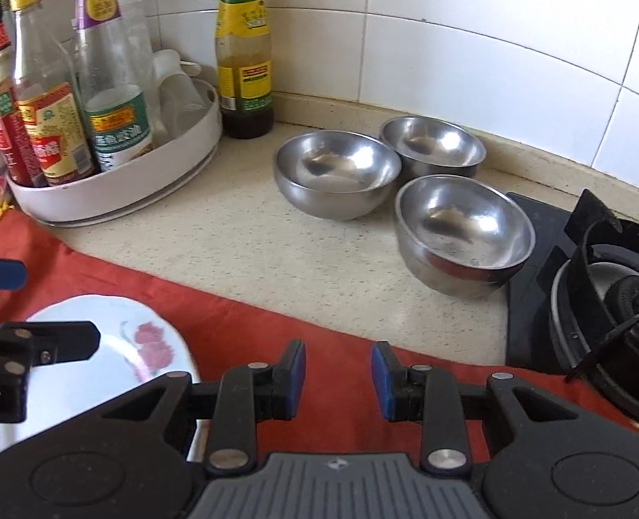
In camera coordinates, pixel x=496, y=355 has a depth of 0.247 metres.
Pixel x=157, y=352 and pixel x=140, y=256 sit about 0.134 metres from each other.
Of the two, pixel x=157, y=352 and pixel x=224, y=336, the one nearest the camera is pixel x=157, y=352.
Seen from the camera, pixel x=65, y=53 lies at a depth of 0.242 metres.
